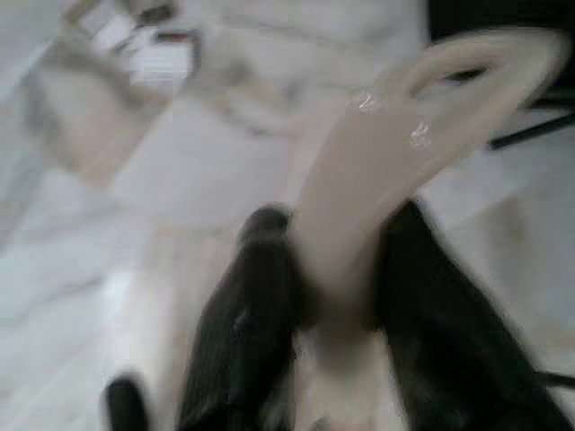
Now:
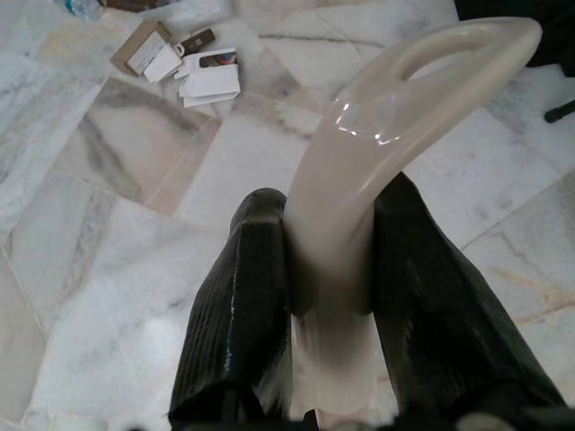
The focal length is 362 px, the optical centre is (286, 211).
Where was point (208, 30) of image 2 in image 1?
[170, 2]
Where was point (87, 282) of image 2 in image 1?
[8, 247]
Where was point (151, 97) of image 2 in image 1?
[100, 65]
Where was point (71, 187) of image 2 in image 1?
[5, 147]
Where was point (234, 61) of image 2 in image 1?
[191, 41]
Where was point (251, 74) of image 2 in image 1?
[206, 57]
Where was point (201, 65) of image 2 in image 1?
[156, 40]
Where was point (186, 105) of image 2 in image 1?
[134, 79]
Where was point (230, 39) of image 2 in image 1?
[191, 16]
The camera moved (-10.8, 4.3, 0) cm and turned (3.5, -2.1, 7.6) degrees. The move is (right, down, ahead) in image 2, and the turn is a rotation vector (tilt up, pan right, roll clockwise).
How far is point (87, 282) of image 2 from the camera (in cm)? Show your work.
Same point in image 1: (8, 247)
Lens distortion: small
With the camera's turn undone = (8, 247) rotated by (-3.5, 2.1, -7.6) degrees = (34, 303)
Parallax in x = 34 - 87 = -53 px
Pixels from centre = 34 - 286 = -252 px
Depth = (focal length * move right - pixels from centre * move ahead) / parallax = (362 * (-10.8) - (-252) * 0) / (-53) = (-3909.6 - 0) / (-53) = -3909.6 / (-53) = 73.8 cm
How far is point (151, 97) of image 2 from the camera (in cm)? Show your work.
Same point in image 1: (100, 65)
Lens distortion: small
With the camera's turn undone = (100, 65) rotated by (-3.5, 2.1, -7.6) degrees = (105, 116)
Parallax in x = 105 - 151 = -46 px
Pixels from centre = 105 - 286 = -181 px
Depth = (focal length * move right - pixels from centre * move ahead) / parallax = (362 * (-10.8) - (-181) * 0) / (-46) = (-3909.6 - 0) / (-46) = -3909.6 / (-46) = 85.0 cm
